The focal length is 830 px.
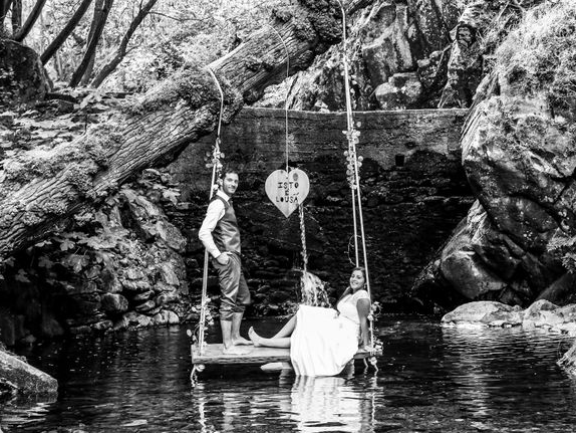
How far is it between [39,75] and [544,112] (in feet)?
24.9

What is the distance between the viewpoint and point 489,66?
14.9 m

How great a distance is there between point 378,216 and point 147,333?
5095 mm

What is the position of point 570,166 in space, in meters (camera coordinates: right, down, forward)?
(4.08, -0.72, 11.98)

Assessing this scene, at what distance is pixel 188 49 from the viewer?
2014 centimetres

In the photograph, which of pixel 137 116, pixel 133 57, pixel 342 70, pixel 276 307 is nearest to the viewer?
pixel 137 116

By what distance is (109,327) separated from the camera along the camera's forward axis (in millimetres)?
11993

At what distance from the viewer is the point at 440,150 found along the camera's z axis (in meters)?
14.5

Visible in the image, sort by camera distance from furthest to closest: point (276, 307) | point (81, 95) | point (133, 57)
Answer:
point (133, 57)
point (276, 307)
point (81, 95)

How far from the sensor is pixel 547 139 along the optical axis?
12.2 meters

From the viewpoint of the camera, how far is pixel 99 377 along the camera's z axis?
25.7 feet

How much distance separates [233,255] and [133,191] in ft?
14.7

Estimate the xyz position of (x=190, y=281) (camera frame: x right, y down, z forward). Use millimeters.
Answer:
(-1715, 1143, 14643)

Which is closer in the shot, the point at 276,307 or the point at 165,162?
the point at 165,162

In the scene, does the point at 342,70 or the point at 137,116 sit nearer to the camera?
the point at 137,116

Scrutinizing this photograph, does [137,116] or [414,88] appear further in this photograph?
[414,88]

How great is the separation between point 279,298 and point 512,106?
531 centimetres

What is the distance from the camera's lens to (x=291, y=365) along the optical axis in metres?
7.66

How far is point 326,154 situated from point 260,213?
1587 millimetres

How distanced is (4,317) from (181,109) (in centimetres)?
478

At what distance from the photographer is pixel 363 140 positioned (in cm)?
1476

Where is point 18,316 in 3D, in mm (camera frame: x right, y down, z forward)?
(-3419, 1273, 10635)

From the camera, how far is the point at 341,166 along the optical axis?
48.5 feet
